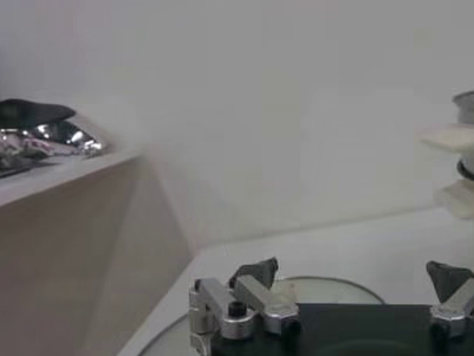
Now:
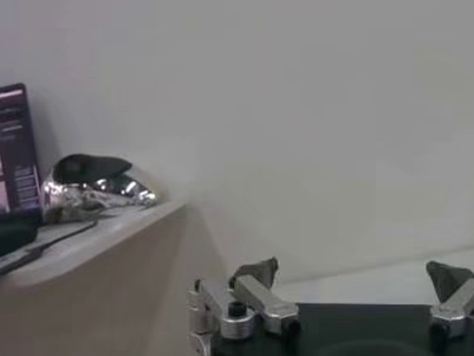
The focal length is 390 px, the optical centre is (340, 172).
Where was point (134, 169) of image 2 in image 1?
[78, 117]
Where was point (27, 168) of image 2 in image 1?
out of view
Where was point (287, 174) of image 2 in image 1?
[242, 129]
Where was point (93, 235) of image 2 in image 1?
[28, 178]
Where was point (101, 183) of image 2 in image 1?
[43, 131]
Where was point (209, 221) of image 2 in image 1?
[161, 175]
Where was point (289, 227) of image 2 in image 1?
[243, 183]
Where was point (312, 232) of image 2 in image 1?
[266, 189]
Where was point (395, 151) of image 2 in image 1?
[351, 110]
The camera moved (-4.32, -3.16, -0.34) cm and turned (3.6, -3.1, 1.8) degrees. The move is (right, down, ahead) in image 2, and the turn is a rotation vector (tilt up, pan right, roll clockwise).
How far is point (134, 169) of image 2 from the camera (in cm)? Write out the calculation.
Match in image 1: (78, 117)
Lens distortion: small
With the camera's turn undone = (78, 117) rotated by (-3.6, 3.1, -1.8) degrees = (108, 151)
Parallax in x = 108 − 134 = -26 px
Pixels from centre = 108 − 340 = -232 px
Depth = (focal length × move right − pixels from centre × move ahead) / parallax = (390 × (-4.32) − (-232) × (-0.34)) / (-26) = (-1684.8 − 78.88) / (-26) = -1763.68 / (-26) = 67.8 cm
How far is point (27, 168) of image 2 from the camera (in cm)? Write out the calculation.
Match in image 1: out of view, so can't triangulate
Depth by eye ≈ 68.3 cm
